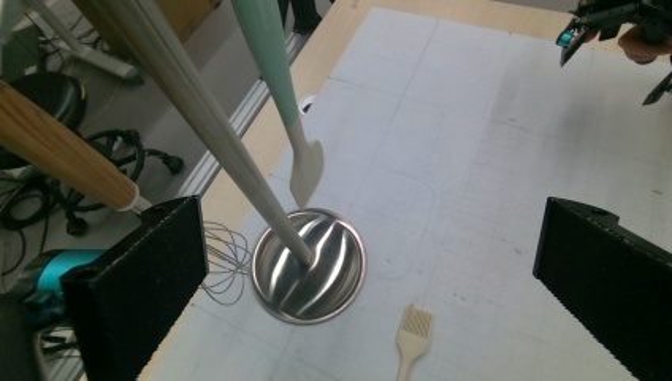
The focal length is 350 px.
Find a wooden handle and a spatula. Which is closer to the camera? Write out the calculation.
Wooden handle: pixel (35, 137), depth ≈ 12.5 cm
Spatula: pixel (414, 332), depth ≈ 38.2 cm
Comparison: 12.5 < 38.2
Closer to the camera: wooden handle
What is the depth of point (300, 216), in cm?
45.9
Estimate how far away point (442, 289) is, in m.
0.402
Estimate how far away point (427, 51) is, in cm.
58.1
